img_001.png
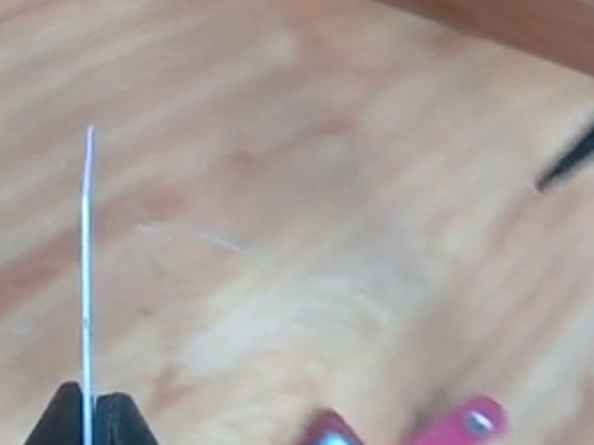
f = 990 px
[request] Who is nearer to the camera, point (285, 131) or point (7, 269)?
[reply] Point (7, 269)
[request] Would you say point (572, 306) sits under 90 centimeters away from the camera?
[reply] Yes
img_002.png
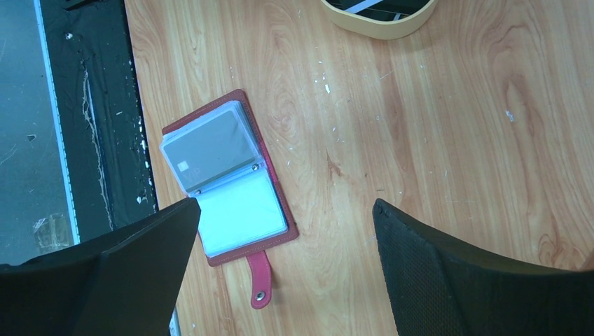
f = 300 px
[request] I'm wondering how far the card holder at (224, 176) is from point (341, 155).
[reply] 11.6 centimeters
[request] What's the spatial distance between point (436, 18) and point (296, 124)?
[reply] 15.2 centimeters
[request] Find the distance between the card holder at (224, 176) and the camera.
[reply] 30.1 centimeters
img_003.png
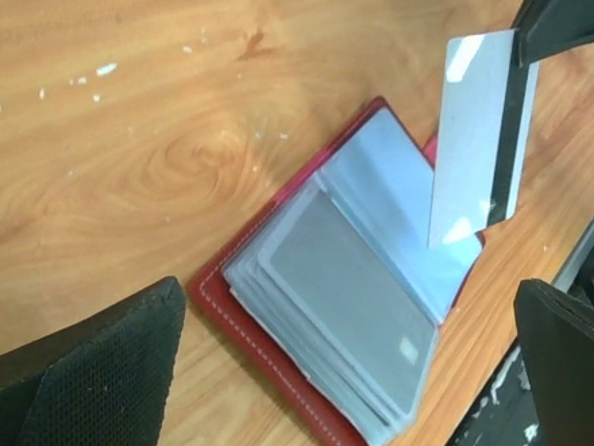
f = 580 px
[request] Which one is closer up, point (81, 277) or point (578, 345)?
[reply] Point (578, 345)
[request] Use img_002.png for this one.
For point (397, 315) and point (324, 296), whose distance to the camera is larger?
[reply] Point (324, 296)
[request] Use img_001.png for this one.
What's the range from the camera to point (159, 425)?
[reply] 35.6 centimeters
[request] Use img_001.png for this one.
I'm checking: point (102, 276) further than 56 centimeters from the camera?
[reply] No
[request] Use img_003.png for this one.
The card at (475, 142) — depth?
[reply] 22.1 centimeters
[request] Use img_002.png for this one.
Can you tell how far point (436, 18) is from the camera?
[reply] 25.6 centimeters
